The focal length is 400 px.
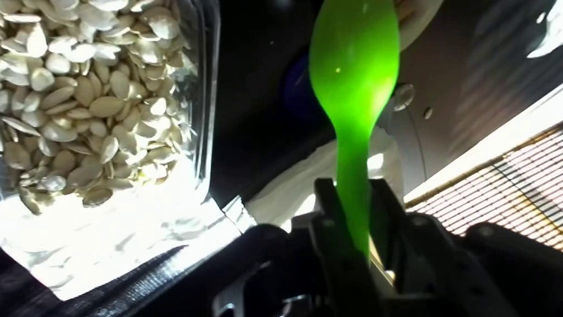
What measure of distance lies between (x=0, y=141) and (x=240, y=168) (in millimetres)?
230

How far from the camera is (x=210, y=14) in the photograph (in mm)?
218

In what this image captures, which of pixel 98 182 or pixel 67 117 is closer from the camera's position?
pixel 67 117

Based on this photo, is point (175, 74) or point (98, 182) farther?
point (98, 182)

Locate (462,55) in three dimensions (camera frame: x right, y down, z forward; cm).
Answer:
(23.7, -13.5, 53.1)

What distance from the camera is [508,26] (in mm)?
541

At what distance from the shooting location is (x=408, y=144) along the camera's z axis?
2.053 feet

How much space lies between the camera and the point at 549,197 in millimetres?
1267

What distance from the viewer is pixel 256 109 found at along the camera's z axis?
0.396 m

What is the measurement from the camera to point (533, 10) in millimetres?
548

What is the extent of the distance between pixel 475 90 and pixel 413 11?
337 mm

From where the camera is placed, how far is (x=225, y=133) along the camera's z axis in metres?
0.394

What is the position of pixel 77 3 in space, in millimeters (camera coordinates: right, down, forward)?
(-103, -78, 204)

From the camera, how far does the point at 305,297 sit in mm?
131

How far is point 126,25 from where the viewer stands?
0.221m

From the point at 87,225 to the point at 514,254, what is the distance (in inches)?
12.65

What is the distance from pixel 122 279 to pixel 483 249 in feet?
1.426

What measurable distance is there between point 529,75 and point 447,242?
706 mm

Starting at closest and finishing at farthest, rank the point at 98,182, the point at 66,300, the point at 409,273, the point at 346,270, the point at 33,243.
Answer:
1. the point at 346,270
2. the point at 409,273
3. the point at 98,182
4. the point at 33,243
5. the point at 66,300

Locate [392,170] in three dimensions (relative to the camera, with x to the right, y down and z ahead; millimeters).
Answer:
(122, 13, 445)

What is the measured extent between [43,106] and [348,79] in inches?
7.39

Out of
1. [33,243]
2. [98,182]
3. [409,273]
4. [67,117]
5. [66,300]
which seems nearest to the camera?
[409,273]
